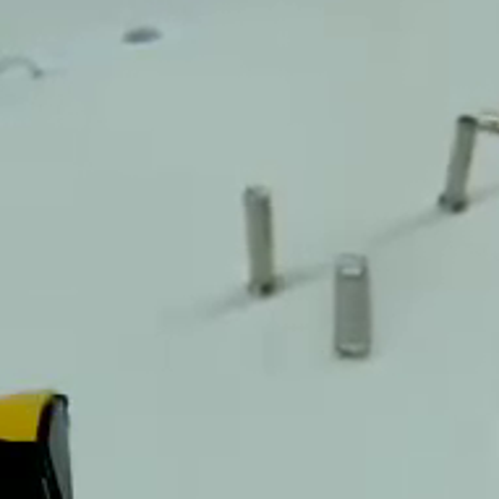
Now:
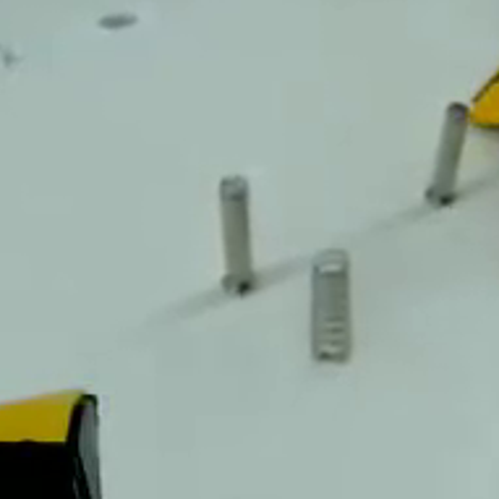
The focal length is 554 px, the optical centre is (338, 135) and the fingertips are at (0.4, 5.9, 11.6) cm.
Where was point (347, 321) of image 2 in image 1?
[368, 322]
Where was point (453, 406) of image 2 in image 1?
[466, 400]
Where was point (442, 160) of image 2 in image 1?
[453, 168]
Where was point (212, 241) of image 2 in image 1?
[237, 247]
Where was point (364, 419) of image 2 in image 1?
[382, 413]
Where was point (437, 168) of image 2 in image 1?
[449, 176]
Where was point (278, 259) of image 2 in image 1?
[300, 263]
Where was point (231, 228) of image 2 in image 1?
[254, 234]
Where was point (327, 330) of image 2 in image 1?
[348, 330]
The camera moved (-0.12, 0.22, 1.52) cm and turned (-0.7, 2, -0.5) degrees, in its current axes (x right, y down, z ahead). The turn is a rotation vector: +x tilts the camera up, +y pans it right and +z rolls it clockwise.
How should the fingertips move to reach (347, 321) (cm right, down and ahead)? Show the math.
Same point in image 1: (368, 322)
Lens distortion: small
With the camera's turn undone = (368, 322) rotated by (0.7, -2, 0.5) degrees = (347, 314)
Shift in y = 314 − 321 = -7 px, too small to triangulate
Depth ≈ 23.0 cm
Right of the camera ≈ 0.4 cm
Down from the camera ≈ 8.0 cm
From the fingertips = (right, down, depth) − fingertips = (0.4, 8.0, 23.0) − (0.4, 5.9, 11.6) = (0.0, 2.1, 11.4) cm
If I closed now, would that point be between the fingertips? no
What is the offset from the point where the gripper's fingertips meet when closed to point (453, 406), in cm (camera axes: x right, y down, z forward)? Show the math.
Same point in image 1: (466, 400)
Lens distortion: too large to triangulate
Depth ≈ 19.6 cm
Right of the camera ≈ 4.5 cm
Down from the camera ≈ 10.6 cm
From the fingertips = (right, down, depth) − fingertips = (4.5, 10.6, 19.6) − (0.4, 5.9, 11.6) = (4.1, 4.7, 8.0) cm
If I closed now, would that point be between the fingertips? no
